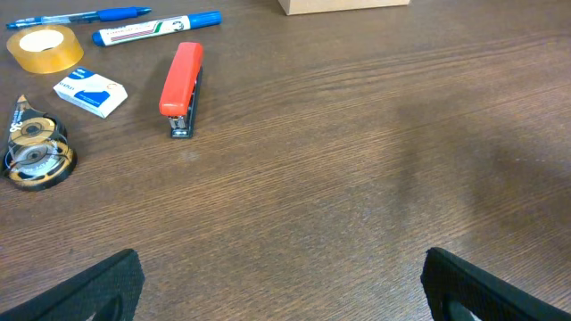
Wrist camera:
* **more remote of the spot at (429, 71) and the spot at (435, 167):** spot at (429, 71)
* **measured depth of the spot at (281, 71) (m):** 0.312
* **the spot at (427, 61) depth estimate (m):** 0.350
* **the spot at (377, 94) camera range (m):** 0.307
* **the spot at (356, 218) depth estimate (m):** 0.223
